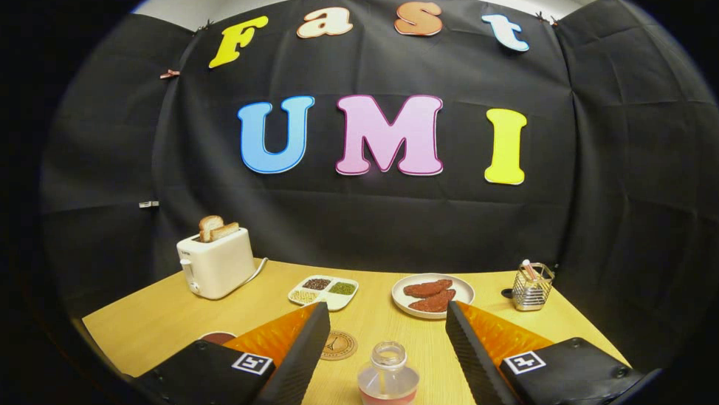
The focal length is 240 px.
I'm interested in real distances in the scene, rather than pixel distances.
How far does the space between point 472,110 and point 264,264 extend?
907mm

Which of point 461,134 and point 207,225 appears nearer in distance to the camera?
point 207,225

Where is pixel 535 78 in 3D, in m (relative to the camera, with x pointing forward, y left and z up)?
(0.617, -0.643, 0.555)

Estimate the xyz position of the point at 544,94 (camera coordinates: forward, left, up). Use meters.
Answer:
(0.621, -0.672, 0.477)

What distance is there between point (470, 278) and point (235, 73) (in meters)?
1.236

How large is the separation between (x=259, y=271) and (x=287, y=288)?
0.149m

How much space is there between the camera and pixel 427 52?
675 mm

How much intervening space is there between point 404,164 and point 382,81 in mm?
335

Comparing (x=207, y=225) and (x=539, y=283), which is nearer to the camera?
(x=539, y=283)

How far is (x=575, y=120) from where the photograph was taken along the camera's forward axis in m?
0.608

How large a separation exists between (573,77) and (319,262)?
4.385 ft

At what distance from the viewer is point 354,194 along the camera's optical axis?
77.1cm

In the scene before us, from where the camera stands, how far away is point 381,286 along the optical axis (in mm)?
589

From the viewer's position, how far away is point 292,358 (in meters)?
0.079

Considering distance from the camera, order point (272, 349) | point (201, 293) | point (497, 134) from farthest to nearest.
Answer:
point (497, 134)
point (201, 293)
point (272, 349)

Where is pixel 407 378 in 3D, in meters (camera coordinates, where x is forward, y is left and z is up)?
(0.172, -0.039, -0.197)

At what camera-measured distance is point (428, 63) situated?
2.234 feet

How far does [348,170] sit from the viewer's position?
0.764m

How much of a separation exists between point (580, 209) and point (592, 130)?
35.9 cm

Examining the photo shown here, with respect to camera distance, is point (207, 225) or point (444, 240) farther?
point (444, 240)

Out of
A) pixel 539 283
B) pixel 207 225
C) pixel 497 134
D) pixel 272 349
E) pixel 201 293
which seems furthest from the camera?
pixel 497 134

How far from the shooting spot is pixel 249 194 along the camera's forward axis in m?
0.833

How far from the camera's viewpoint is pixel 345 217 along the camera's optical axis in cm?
78.5
